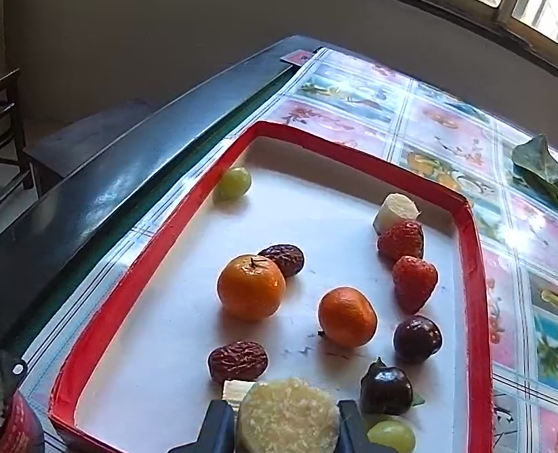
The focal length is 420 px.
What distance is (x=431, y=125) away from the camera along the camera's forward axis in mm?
527

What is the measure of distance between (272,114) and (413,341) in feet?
0.991

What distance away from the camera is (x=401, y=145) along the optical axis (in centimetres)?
45.9

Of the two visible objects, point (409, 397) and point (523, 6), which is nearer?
point (409, 397)

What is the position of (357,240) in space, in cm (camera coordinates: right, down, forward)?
(5.7, 1.0, 30.3)

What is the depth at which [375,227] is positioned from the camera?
0.312 meters

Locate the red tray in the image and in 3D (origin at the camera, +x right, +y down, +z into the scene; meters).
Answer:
(479,321), at (0.128, 0.056, 0.239)

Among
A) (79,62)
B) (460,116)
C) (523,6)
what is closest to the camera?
(460,116)

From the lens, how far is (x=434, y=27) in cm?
115.3

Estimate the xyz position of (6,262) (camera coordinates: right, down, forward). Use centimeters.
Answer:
(-17.1, 1.5, 22.2)

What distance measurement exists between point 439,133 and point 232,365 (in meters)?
0.451

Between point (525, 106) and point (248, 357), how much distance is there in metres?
1.383

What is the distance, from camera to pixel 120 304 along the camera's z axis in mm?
198

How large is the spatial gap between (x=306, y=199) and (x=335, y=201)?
0.025 m

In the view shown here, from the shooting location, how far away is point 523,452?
195mm

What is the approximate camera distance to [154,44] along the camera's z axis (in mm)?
1416

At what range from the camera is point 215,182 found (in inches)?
11.82

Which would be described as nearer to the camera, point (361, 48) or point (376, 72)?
point (376, 72)

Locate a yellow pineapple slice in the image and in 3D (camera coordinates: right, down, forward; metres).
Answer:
(286, 433), at (0.002, 0.055, 0.101)
